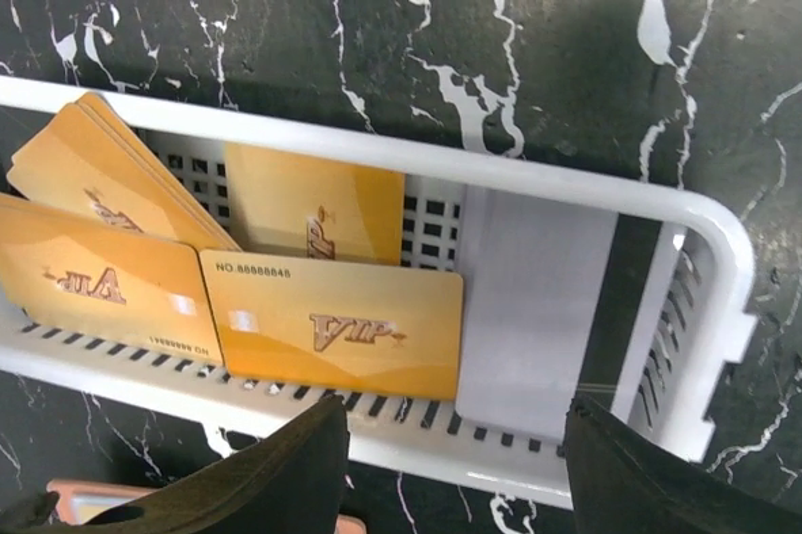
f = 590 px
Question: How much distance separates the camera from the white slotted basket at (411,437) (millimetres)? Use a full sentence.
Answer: Measured from the camera, the white slotted basket at (411,437) is 203 mm away.

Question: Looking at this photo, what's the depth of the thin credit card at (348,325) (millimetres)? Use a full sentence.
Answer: In this image, the depth of the thin credit card at (348,325) is roughly 199 mm.

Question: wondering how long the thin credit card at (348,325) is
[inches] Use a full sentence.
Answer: Tip to tip, the thin credit card at (348,325) measures about 3.3 in.

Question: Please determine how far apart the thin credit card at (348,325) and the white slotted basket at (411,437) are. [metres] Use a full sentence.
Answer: distance from the thin credit card at (348,325) to the white slotted basket at (411,437) is roughly 0.044 m

